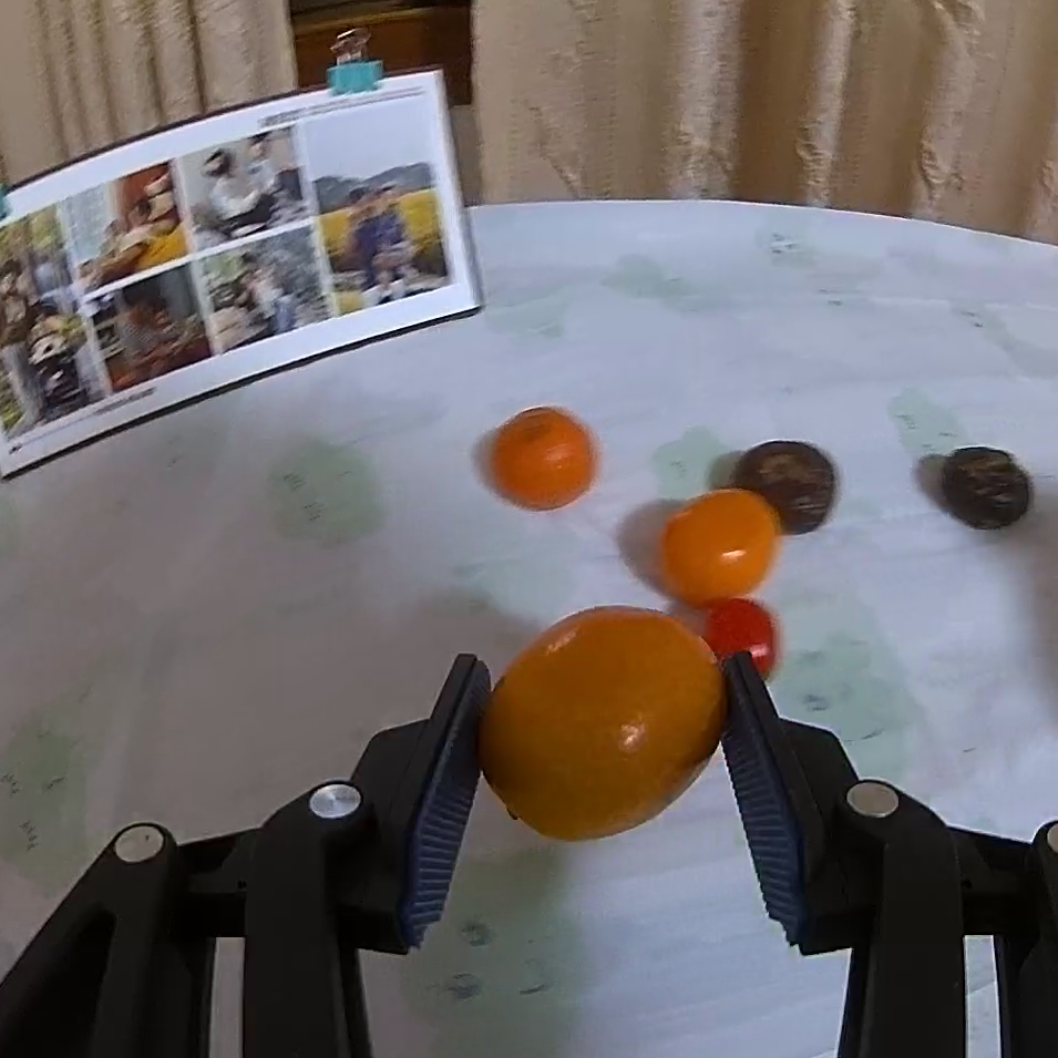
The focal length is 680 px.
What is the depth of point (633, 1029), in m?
0.126
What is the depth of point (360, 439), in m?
0.288
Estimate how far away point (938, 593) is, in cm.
23.0
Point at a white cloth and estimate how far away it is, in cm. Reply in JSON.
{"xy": [176, 627], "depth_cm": 20.7}
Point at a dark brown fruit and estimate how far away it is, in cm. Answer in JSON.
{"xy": [786, 472], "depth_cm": 24.6}
